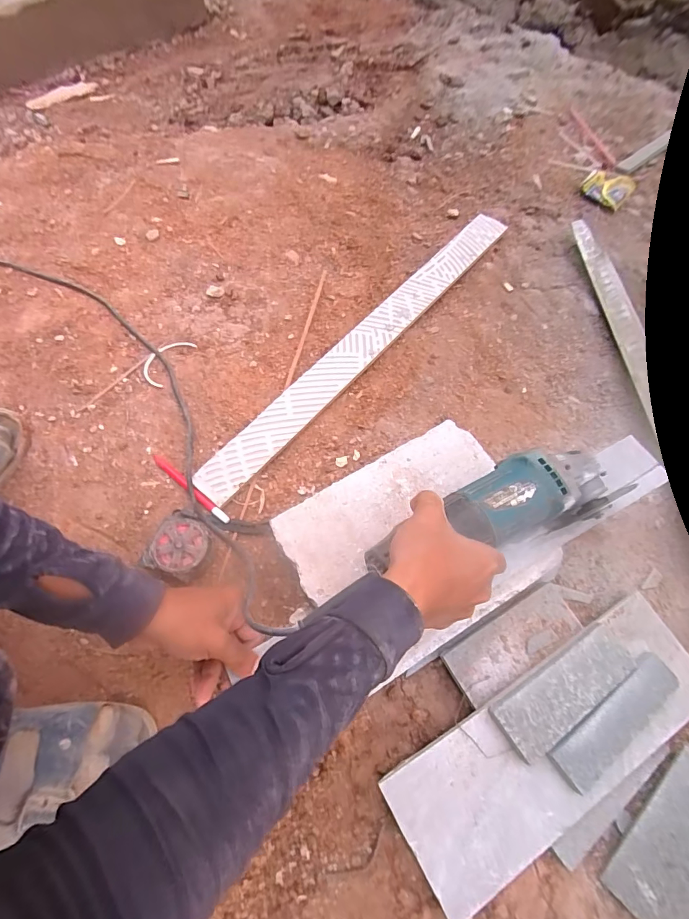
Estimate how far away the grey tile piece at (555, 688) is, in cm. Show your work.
Opposite edges: (507, 739), (624, 645)
Real span ≈ 14.9 cm
Span in the image = √((624 − 507)² + (739 − 645)²) = 150 px
Focal length ≈ 430 px
Depth = focal length × real span / span in the image = 430 × 14.9 / 150 = 42.7 cm
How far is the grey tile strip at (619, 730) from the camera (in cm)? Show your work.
Opposite edges: (667, 667), (563, 777)
Real span ≈ 14.6 cm
Span in the image = √((667 − 563)² + (777 − 667)²) = 151 px
Depth = focal length × real span / span in the image = 430 × 14.6 / 151 = 41.6 cm
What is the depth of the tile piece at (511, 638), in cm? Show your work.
Opposite edges: (456, 684), (569, 605)
Real span ≈ 14.6 cm
Span in the image = √((569 − 456)² + (684 − 605)²) = 138 px
Depth = focal length × real span / span in the image = 430 × 14.6 / 138 = 45.5 cm
